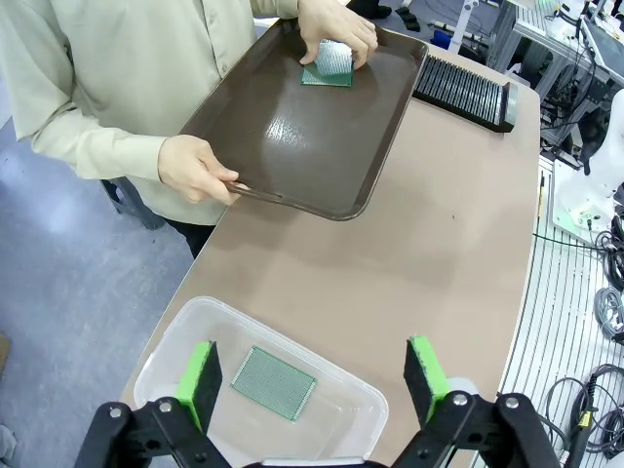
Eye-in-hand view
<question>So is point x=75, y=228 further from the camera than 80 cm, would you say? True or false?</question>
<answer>true</answer>
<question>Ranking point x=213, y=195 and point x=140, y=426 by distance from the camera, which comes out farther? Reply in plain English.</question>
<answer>Of point x=213, y=195 and point x=140, y=426, the more remote from the camera is point x=213, y=195.</answer>
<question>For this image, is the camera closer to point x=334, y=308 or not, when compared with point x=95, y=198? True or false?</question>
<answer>true</answer>
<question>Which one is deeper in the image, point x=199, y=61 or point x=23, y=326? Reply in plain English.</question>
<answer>Of point x=23, y=326 and point x=199, y=61, the more distant from the viewpoint is point x=23, y=326.</answer>
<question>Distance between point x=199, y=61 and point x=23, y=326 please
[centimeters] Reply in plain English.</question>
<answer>A straight line from point x=199, y=61 to point x=23, y=326 would be 174.8 cm long.</answer>
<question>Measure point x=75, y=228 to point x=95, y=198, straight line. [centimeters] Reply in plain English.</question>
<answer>From point x=75, y=228 to point x=95, y=198 it is 19.8 cm.</answer>
